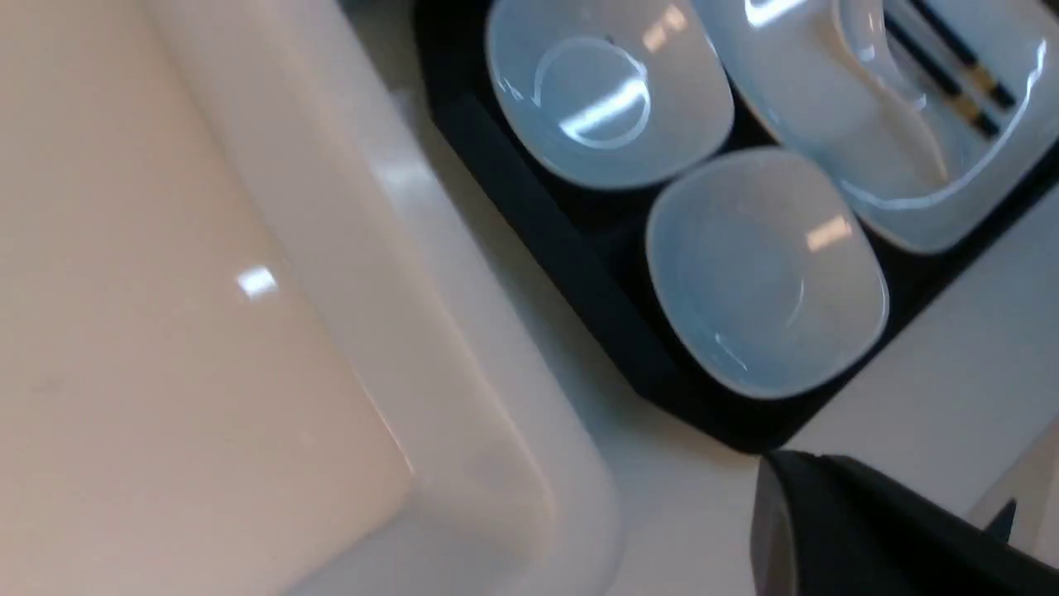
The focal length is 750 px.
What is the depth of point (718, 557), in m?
0.350
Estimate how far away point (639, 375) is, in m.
0.339
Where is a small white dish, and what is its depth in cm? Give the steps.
Position in the image: (766, 274)
Endpoints: (705, 166), (823, 382)
Apparent size = sqrt((823 - 705)^2 + (382 - 166)^2) = 246 px
Actual size ≈ 12.1 cm
Distance from the camera = focal length * actual size / apparent size = 750 * 12.1 / 246 = 36.9 cm
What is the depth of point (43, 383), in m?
0.283
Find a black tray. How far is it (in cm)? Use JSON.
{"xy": [579, 226], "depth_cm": 36.5}
